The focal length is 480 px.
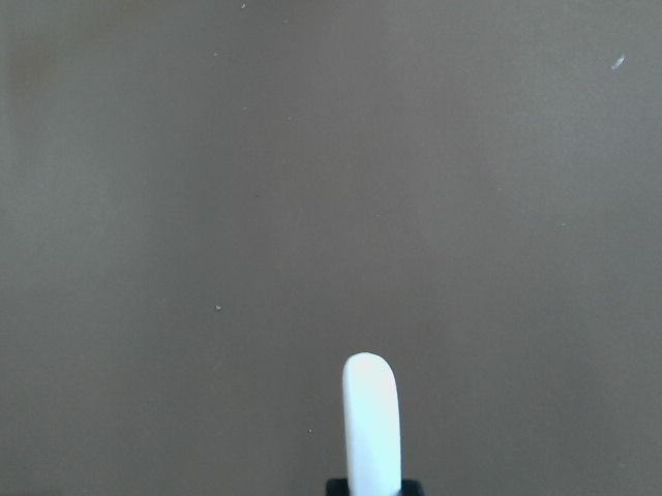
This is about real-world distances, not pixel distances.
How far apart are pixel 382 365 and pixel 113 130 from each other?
0.330 metres

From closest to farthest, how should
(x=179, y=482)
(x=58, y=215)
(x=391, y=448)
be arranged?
(x=391, y=448) < (x=179, y=482) < (x=58, y=215)

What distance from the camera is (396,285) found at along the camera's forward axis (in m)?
0.275

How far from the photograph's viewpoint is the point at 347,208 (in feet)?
0.978

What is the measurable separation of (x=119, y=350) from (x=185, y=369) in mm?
54

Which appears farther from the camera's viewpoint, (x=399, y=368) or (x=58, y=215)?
(x=58, y=215)

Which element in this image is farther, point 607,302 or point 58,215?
point 58,215

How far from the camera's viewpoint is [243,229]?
31.7 centimetres

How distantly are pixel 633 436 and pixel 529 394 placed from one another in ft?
0.156

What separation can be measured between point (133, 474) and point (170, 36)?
325 millimetres

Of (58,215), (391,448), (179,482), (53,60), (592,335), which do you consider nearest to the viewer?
(391,448)

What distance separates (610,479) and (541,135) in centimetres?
18.0

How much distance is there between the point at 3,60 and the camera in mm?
447

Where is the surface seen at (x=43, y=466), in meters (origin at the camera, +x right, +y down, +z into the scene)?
(-0.190, 0.145, 0.314)

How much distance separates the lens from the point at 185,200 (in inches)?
13.30

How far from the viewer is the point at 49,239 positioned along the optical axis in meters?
0.368

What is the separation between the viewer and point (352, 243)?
291 mm

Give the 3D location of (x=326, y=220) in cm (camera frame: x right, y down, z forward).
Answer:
(-0.4, -1.6, 30.0)

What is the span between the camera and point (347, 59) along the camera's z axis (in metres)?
0.329

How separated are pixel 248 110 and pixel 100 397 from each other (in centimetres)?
22.0

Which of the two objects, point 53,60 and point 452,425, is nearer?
point 452,425

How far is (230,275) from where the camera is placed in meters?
0.310

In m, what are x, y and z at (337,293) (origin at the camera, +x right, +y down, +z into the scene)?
(0.003, 0.028, 0.285)
